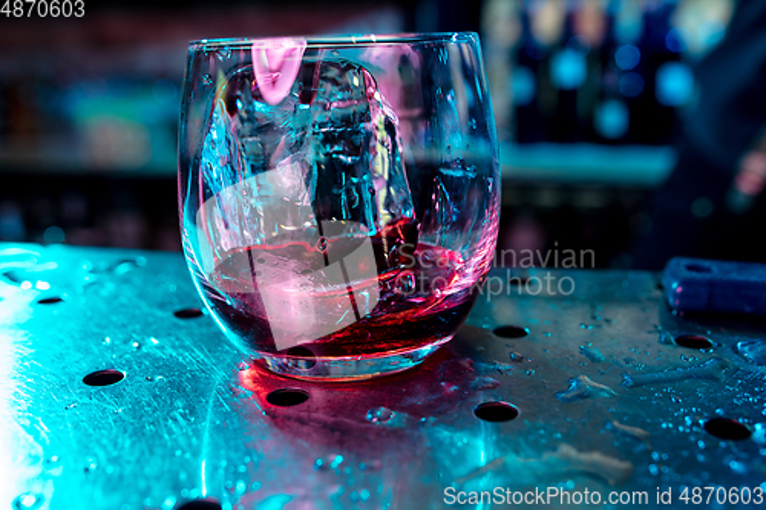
Straight-line distance, the circular hole in counter at column 495, row 411 to the glass base at column 348, row 365: 0.041 m.
In this image, the depth of the thick glass tumbler is roughly 0.271 m.
The glass rim is at a depth of 0.254 m.
Seen from the camera, the glass base lies at a depth of 0.270 m.
In this image, the depth of the circular hole in counter at column 495, row 411 is roughly 0.268 m.
The spot at column 419, row 340 sits 0.273 m from the camera.
The distance from the camera to the spot at column 268, row 420 is 0.260 m.
The z-distance from the camera to the spot at column 366, row 409 is 0.263 m.
